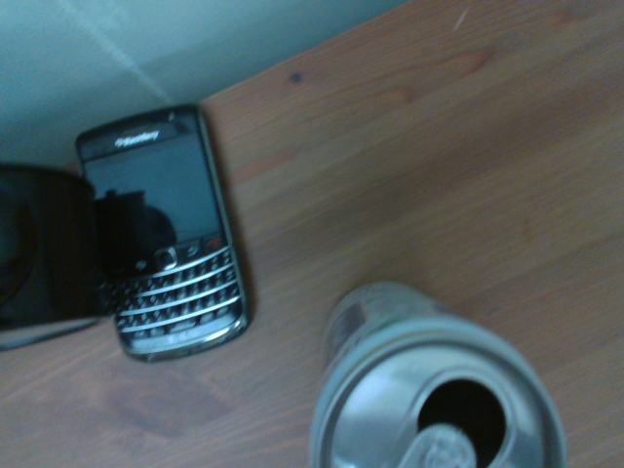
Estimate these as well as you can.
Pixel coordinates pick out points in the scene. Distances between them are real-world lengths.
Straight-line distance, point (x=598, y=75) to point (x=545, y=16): 1.5 inches.
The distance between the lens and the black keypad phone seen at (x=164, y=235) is 11.0 inches.
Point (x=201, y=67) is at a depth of 13.6 inches.
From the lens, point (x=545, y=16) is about 11.4 inches away.
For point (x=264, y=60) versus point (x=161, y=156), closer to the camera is point (x=161, y=156).
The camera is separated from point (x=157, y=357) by 10.9 inches.
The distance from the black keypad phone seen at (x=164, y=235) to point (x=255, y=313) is 2.3 inches.
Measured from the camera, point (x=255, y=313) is 11.3 inches away.
